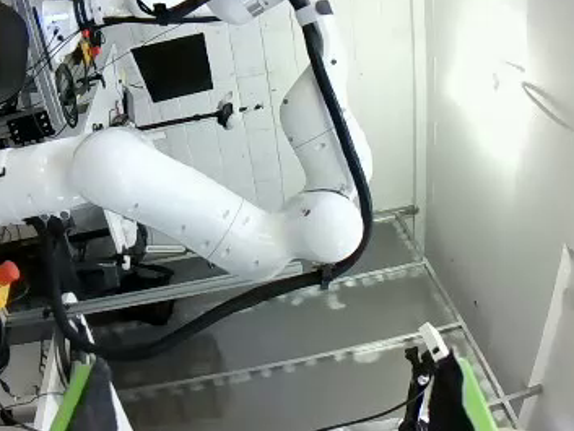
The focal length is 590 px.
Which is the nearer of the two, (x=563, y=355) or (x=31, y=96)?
(x=31, y=96)

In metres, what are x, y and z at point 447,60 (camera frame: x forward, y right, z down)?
(3.205, 0.923, -0.872)

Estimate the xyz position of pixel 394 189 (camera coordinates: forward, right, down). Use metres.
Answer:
(3.994, 0.735, -0.177)

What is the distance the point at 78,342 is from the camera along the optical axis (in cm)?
116.2

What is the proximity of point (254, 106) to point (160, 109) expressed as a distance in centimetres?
57.7

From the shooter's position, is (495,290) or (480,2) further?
(495,290)

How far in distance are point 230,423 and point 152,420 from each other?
1.407 feet

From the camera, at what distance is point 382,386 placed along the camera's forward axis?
317.5cm

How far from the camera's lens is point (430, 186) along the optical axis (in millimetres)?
3866

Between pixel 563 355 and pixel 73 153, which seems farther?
pixel 563 355

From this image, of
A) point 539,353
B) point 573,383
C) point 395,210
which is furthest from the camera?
point 395,210

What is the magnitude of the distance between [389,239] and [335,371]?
47.91 inches

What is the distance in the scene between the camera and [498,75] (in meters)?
2.690

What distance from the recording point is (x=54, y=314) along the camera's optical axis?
43.40 inches

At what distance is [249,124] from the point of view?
364.5cm

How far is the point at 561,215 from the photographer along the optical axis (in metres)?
2.398

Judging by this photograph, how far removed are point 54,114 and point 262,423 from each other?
195.3 cm

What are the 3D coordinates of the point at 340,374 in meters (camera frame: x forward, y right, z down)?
(3.252, 0.311, 0.896)

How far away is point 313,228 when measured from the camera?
2.717 ft

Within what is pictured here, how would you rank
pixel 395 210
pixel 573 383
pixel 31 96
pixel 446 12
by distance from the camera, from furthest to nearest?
1. pixel 395 210
2. pixel 446 12
3. pixel 573 383
4. pixel 31 96

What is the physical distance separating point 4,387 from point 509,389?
9.478 ft

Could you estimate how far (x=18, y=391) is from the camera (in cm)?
98.0

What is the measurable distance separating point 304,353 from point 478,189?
135.6 cm
